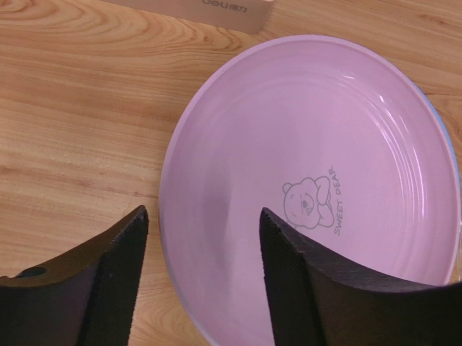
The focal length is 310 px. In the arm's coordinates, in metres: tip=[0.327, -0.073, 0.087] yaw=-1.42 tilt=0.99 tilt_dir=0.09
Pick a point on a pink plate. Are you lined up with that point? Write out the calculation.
Pink plate: pixel (310, 138)
Going straight down, the gripper lands at: (198, 214)
Error right in the picture ≈ 0.073 m
Error up in the picture ≈ 0.051 m
Picture right, in the arm's axes = (cos(yaw), sin(yaw)) = (cos(-1.42), sin(-1.42)) = (0.150, -0.989)
Picture up, in the arm's axes = (-sin(yaw), cos(yaw)) = (0.989, 0.150)
Move = error right × picture right + error up × picture up = 0.073 × (0.150, -0.989) + 0.051 × (0.989, 0.150) = (0.061, -0.065) m
Target = tip + move = (0.327, -0.073) + (0.061, -0.065) = (0.388, -0.138) m
Length of the move = √(0.061² + (-0.065)²) = 0.089 m
Lined up (within 0.02 m)? 0.089 ≥ 0.02, so no
